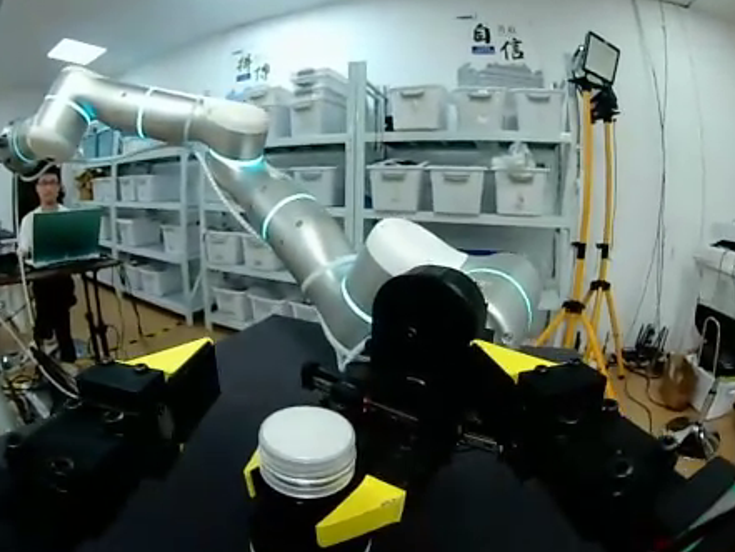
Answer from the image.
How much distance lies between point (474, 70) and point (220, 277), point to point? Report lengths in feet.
roughly 7.4 ft
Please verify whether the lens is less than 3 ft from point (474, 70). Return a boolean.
False
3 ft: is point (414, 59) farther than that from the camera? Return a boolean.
True
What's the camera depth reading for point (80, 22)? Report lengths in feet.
Roughly 5.9 ft from the viewpoint.
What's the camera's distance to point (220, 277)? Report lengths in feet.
Close to 7.7 ft.
